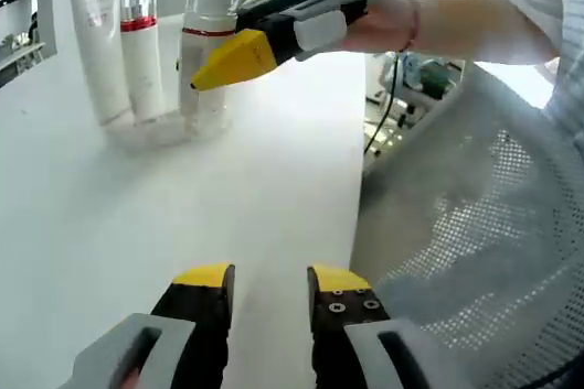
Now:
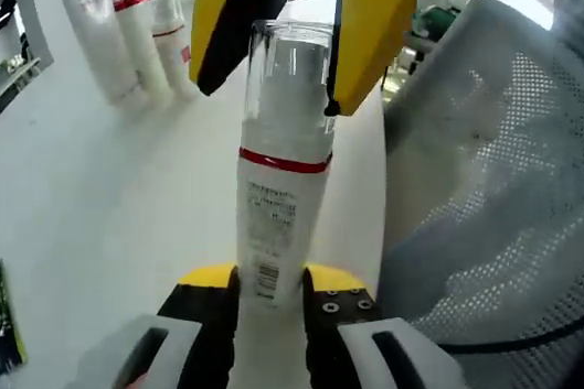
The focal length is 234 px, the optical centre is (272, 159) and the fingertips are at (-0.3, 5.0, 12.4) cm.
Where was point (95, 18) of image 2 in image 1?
[99, 35]
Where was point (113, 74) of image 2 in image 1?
[106, 95]
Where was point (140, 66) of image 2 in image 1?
[135, 92]
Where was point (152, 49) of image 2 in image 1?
[150, 77]
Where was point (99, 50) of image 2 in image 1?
[97, 68]
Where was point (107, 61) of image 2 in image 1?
[103, 80]
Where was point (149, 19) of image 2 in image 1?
[152, 45]
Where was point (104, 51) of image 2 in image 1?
[101, 70]
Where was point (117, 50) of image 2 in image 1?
[115, 71]
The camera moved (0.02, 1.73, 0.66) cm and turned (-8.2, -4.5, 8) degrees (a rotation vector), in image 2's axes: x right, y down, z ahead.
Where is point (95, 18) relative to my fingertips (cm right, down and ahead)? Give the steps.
Match in image 1: (99, 35)
Lens distortion: too large to triangulate
Estimated depth ≈ 13.4 cm
Right of the camera ≈ -15.8 cm
Down from the camera ≈ -12.7 cm
Offset = (right, down, depth) − fingertips = (-15.8, -12.7, 13.4) − (-0.3, 5.0, 12.4) = (-15.5, -17.7, 1.0) cm
Would the fingertips close on that exact spot? no
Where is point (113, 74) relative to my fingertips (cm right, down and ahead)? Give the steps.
Match in image 1: (106, 95)
Lens distortion: too large to triangulate
Estimated depth ≈ 17.9 cm
Right of the camera ≈ -15.6 cm
Down from the camera ≈ -8.4 cm
Offset = (right, down, depth) − fingertips = (-15.6, -8.4, 17.9) − (-0.3, 5.0, 12.4) = (-15.3, -13.4, 5.5) cm
Would the fingertips close on that exact spot? no
